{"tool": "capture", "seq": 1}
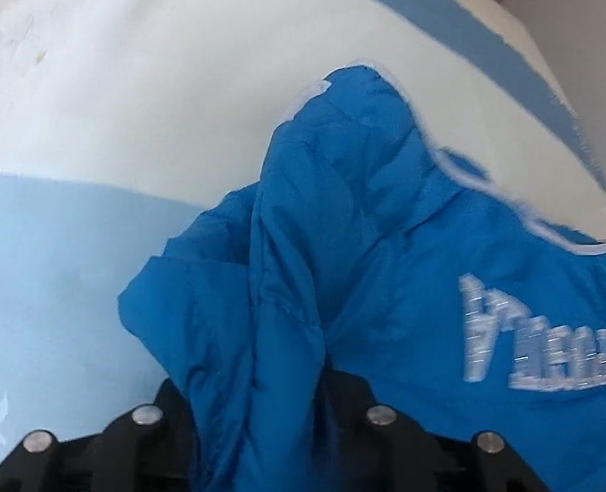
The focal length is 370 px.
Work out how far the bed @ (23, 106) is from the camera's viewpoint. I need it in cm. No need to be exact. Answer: 18 cm or so.
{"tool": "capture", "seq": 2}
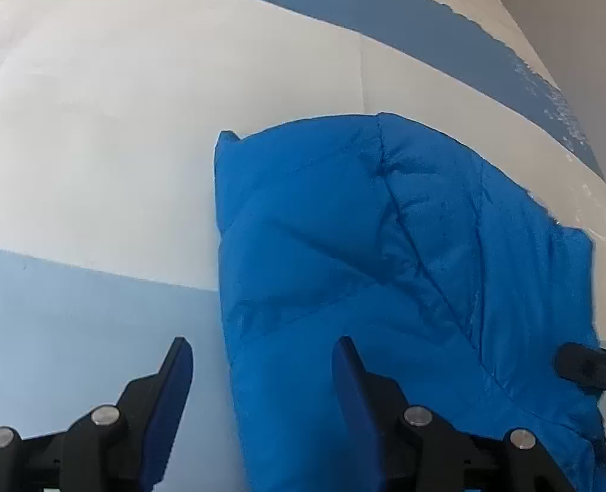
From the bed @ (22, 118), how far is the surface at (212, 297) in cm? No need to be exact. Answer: approx 21 cm
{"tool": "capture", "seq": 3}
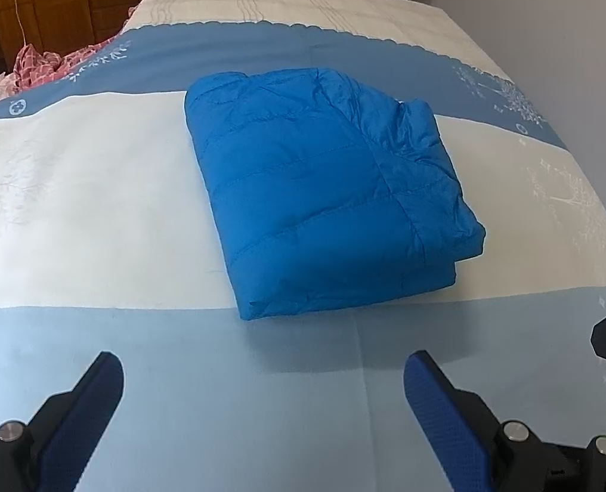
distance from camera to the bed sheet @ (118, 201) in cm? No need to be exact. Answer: Depth: 37 cm.
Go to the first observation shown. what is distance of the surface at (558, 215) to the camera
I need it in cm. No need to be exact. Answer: The depth is 35 cm.
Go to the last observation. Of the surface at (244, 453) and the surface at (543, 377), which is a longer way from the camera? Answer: I think the surface at (543, 377).
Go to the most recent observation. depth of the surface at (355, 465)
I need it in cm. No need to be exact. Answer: Around 27 cm.
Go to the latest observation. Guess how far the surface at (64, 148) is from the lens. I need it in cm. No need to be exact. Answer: It's 40 cm away.
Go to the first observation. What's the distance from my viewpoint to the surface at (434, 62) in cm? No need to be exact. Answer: I'd say 33 cm.
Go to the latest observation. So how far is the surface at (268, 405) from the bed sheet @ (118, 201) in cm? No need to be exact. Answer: It comes to 27 cm.
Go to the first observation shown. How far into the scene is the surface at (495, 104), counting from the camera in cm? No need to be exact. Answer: 35 cm or so.
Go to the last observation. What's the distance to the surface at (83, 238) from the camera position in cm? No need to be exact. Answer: Depth: 34 cm.
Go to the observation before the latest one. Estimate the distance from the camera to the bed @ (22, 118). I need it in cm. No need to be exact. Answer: About 21 cm.
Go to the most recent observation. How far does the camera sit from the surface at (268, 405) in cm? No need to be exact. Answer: Around 29 cm.
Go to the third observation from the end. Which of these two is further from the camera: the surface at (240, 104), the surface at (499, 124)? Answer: That's the surface at (499, 124).
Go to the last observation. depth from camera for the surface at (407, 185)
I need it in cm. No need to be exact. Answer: Roughly 34 cm from the viewpoint.
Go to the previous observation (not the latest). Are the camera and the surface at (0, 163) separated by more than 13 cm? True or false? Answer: True
